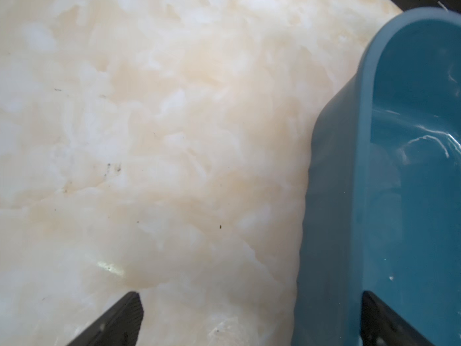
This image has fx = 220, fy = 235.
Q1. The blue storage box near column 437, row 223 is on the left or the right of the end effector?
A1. Confirmed: right.

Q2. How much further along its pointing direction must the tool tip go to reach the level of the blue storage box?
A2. 69 mm or so.

